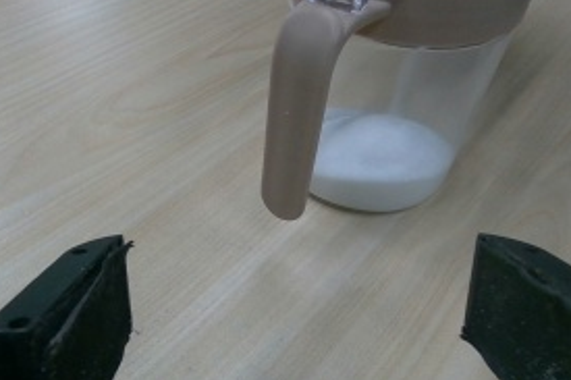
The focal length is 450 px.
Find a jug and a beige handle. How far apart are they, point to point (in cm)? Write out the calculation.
Jug: at (401, 36), depth: about 12.9 cm
Beige handle: at (320, 25), depth: about 11.6 cm
Gap across the image: about 2.5 cm
Depth gap = 12.9 - 11.6 = 1.3 cm
Straight-line distance = sqrt(gap across the image^2 + depth gap^2) = sqrt(2.5^2 + 1.3^2) = 2.8 cm
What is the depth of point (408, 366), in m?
0.150
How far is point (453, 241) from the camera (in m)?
0.184
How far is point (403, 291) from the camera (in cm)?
16.8
